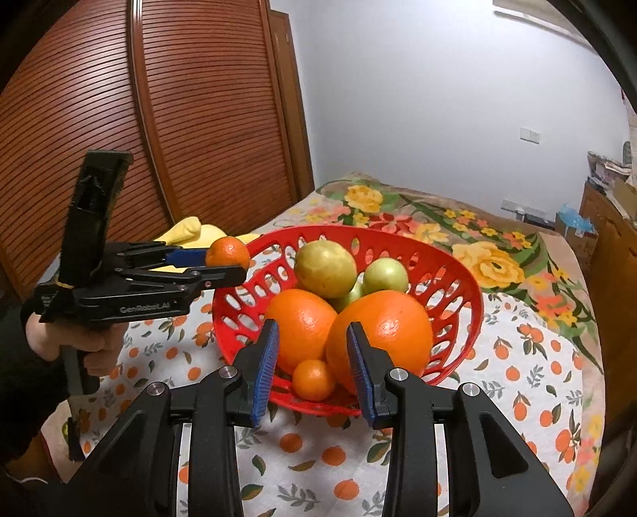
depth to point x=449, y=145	1538 millimeters
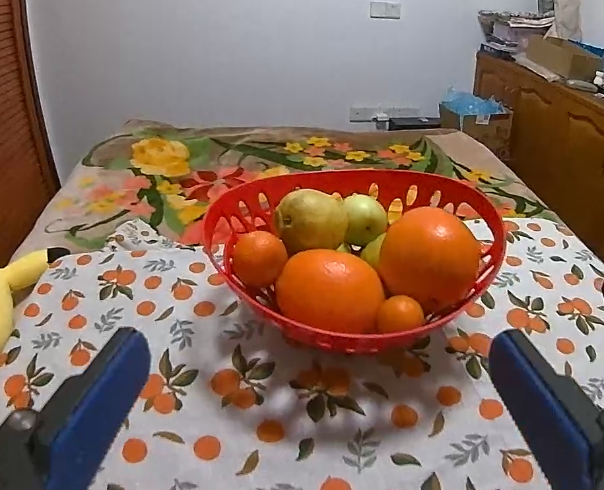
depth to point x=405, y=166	1259 millimeters
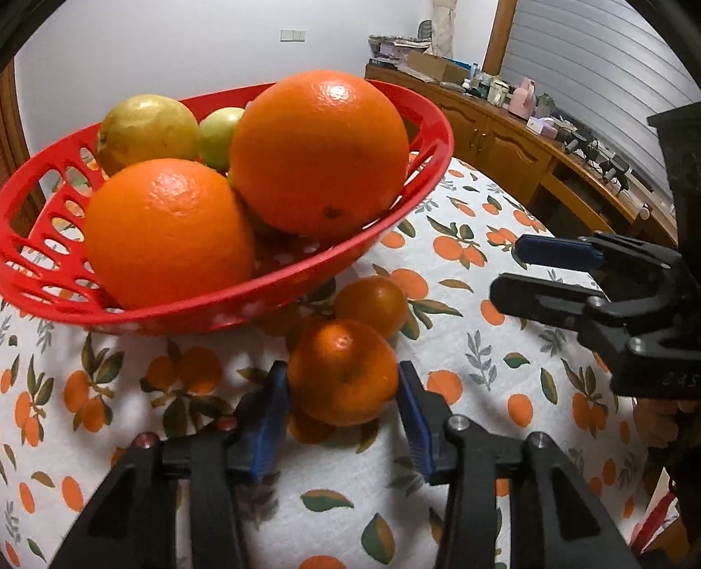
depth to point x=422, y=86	1345 millimeters
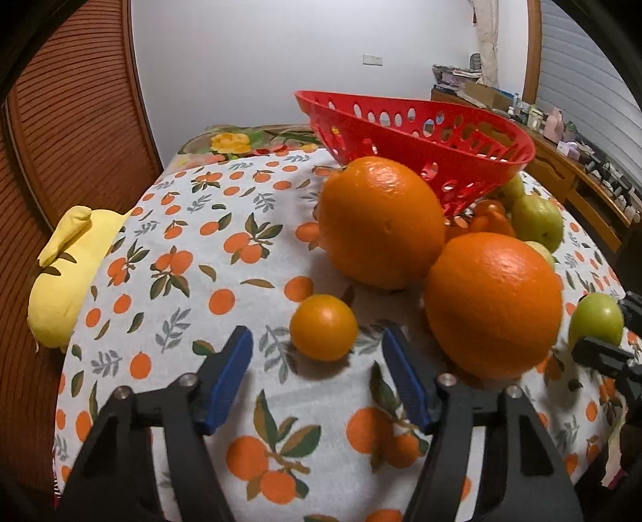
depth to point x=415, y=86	1640 millimeters
